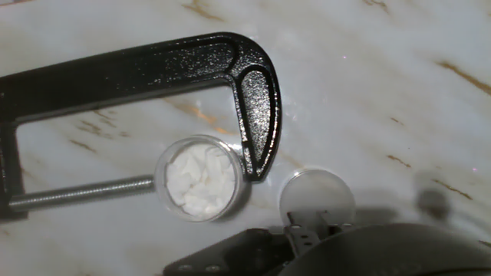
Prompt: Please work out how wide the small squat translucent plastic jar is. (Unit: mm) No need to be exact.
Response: 66 mm

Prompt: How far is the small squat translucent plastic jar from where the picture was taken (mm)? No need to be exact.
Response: 271 mm

